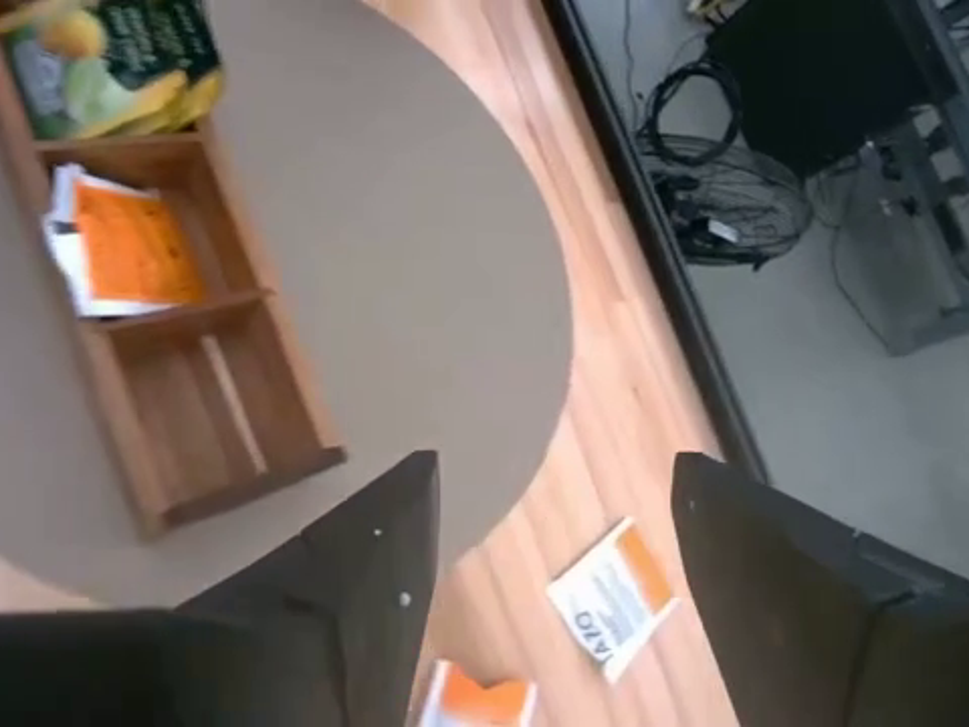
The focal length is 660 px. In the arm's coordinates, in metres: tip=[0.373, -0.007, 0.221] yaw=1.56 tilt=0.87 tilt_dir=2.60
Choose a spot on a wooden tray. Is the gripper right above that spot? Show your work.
Wooden tray: pixel (200, 380)
Spot straight below the gripper: (261, 562)
Error right in the image ≈ -0.039 m
Error up in the image ≈ 0.078 m
Image right, in the arm's axes = (cos(yaw), sin(yaw)) = (cos(1.56), sin(1.56)) = (0.011, 1.000)
Image up, in the arm's axes = (-sin(yaw), cos(yaw)) = (-1.000, 0.011)
Move = error right × image right + error up × image up = -0.039 × (0.011, 1.000) + 0.078 × (-1.000, 0.011) = (-0.078, -0.038) m
Target = tip + move = (0.373, -0.007) + (-0.078, -0.038) = (0.295, -0.045) m
Distance to move = √((-0.078)² + (-0.038)²) = 0.087 m
Lined up (within 0.02 m)? 0.087 ≥ 0.02, so no
